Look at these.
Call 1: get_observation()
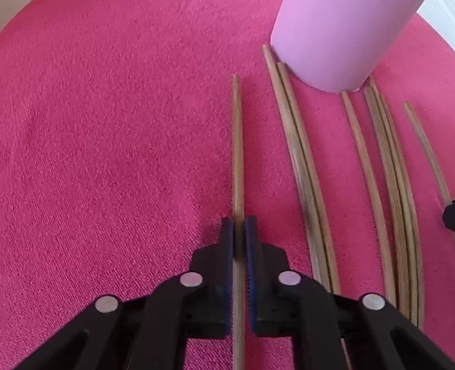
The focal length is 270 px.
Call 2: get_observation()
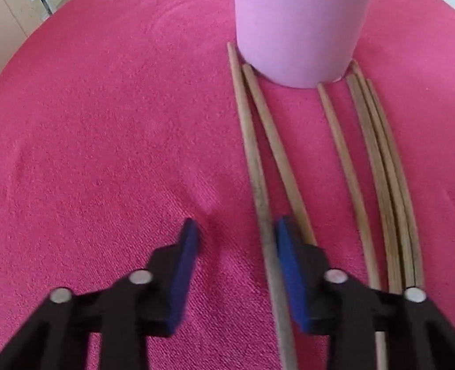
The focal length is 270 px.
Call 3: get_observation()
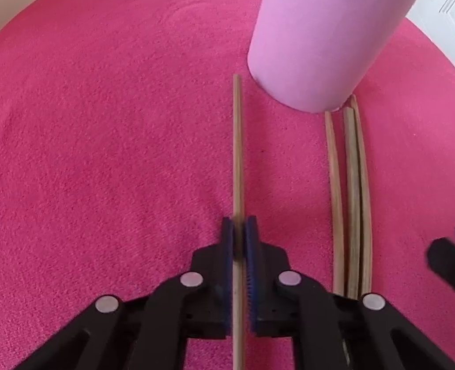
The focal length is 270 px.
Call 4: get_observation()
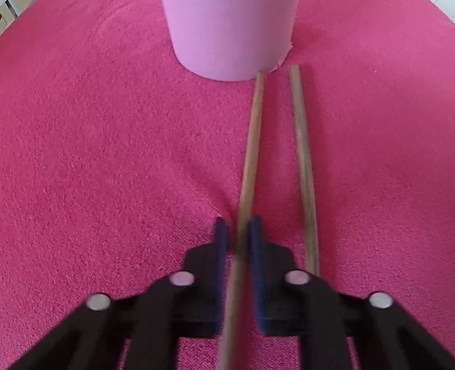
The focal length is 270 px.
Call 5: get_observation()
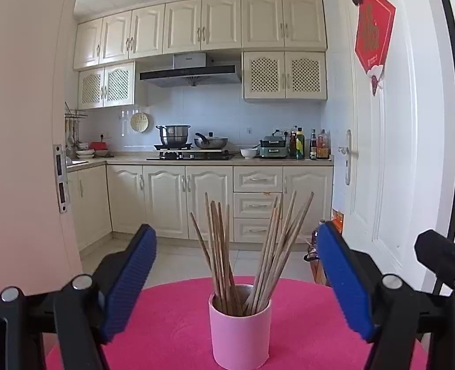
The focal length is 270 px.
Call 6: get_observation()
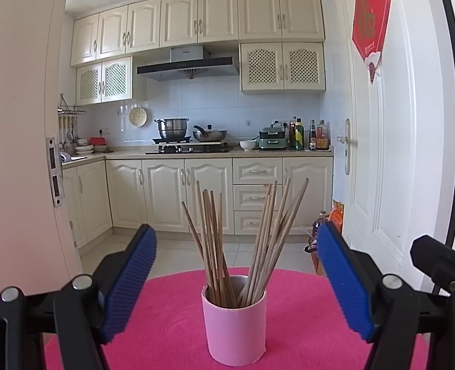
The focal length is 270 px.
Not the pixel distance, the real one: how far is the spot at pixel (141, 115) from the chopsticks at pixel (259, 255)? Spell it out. Two hundred seventy-six centimetres.
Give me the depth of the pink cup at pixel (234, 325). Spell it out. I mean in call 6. Twenty-nine centimetres.
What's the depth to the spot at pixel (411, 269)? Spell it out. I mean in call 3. Fourteen centimetres.
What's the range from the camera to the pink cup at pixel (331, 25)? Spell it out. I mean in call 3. Eleven centimetres.
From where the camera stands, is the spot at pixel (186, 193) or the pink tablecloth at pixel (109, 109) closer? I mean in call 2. The spot at pixel (186, 193).
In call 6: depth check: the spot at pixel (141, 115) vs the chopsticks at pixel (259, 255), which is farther The spot at pixel (141, 115).
